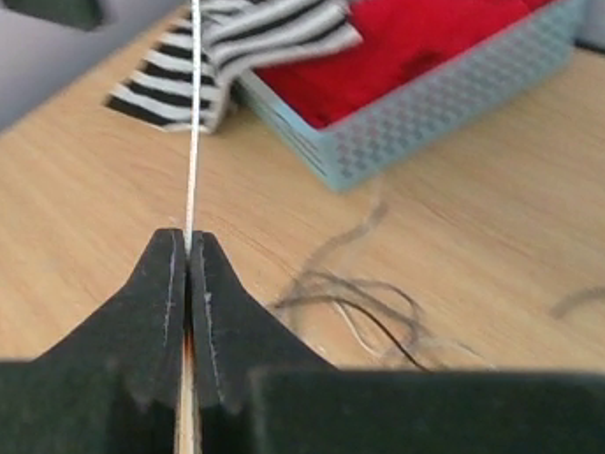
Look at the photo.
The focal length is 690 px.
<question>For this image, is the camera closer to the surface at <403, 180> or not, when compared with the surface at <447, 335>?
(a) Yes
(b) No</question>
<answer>(b)</answer>
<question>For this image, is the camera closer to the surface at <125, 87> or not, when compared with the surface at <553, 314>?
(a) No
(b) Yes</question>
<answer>(a)</answer>
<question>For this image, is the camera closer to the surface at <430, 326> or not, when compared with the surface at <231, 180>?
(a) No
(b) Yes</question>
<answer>(b)</answer>
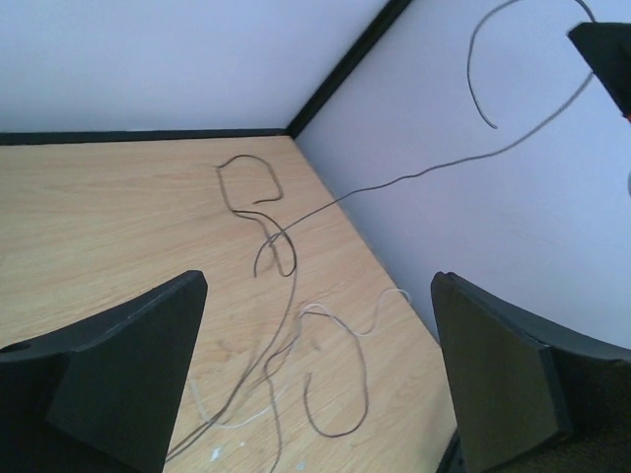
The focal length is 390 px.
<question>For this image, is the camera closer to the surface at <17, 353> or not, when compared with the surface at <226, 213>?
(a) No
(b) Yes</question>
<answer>(b)</answer>
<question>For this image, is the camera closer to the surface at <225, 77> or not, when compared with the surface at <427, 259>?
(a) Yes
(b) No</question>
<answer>(a)</answer>
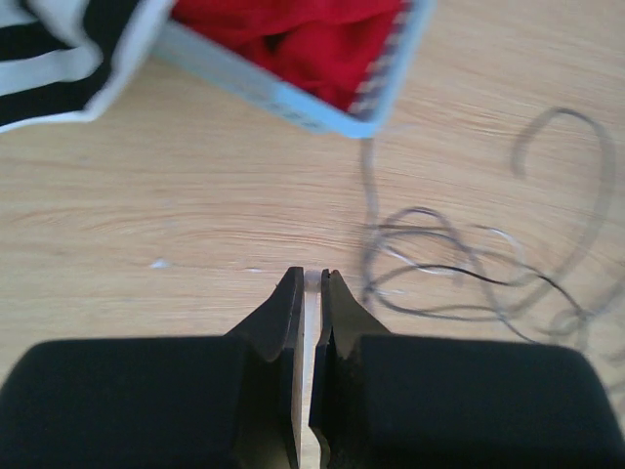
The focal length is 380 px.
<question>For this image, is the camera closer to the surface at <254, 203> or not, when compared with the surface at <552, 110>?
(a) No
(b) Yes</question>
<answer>(b)</answer>
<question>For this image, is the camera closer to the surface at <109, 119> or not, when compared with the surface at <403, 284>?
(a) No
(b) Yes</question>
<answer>(b)</answer>
